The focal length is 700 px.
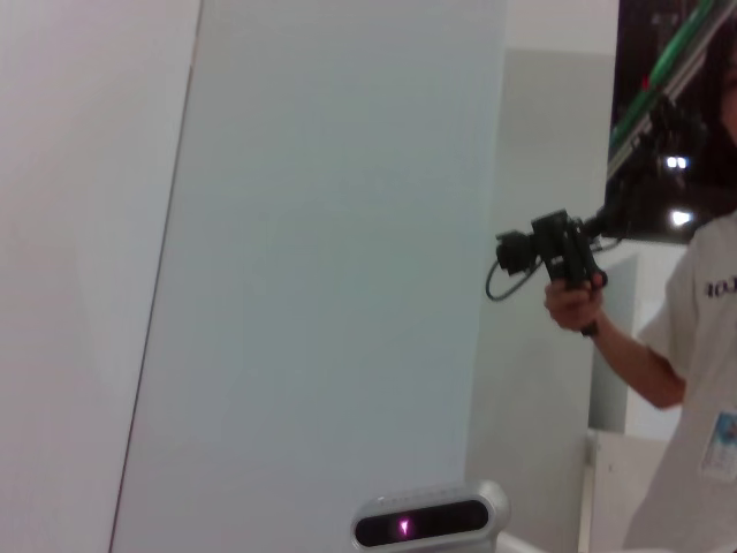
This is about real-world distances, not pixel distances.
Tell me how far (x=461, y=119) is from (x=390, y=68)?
10.8 cm

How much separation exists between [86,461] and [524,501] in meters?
1.252

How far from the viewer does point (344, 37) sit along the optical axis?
34.56 inches

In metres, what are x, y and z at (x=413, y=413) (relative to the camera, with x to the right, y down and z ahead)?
(0.062, 0.155, 0.819)

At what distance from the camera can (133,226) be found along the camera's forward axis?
0.784 metres

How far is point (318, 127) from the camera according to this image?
2.844 feet

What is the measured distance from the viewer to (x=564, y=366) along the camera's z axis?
1.755 meters

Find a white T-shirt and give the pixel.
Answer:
(703, 381)

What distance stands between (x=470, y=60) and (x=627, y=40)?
386.1cm

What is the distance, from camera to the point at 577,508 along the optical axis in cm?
171.7

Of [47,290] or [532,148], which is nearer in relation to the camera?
[47,290]

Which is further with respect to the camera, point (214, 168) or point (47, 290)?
point (214, 168)

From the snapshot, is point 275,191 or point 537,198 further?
point 537,198

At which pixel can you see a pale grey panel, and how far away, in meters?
(335,255), 0.848 meters

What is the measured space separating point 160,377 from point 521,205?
119.8cm

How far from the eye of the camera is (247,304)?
0.847 m

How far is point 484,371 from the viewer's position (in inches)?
69.75

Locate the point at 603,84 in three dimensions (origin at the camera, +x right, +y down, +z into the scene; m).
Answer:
(0.620, -0.500, 1.807)

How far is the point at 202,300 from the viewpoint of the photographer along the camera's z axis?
85.1 cm
